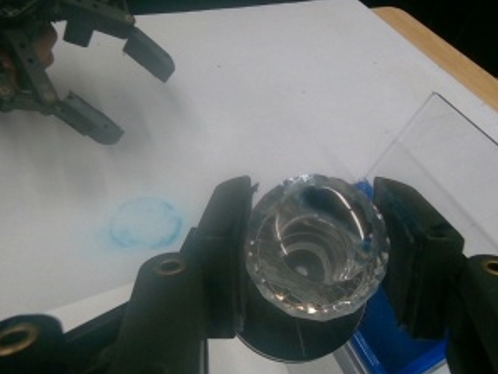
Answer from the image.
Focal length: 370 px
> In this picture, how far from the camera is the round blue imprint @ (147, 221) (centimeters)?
Approx. 25.8 cm
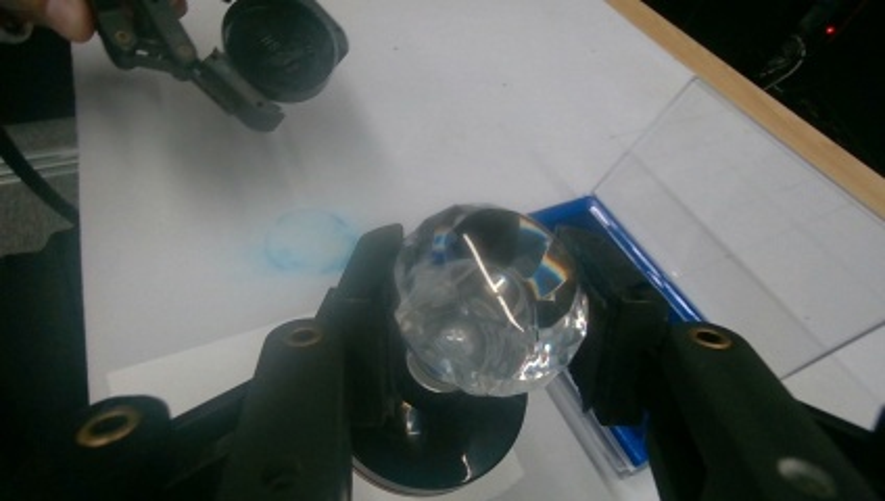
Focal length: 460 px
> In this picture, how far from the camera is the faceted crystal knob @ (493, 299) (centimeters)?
Approx. 7.9 cm
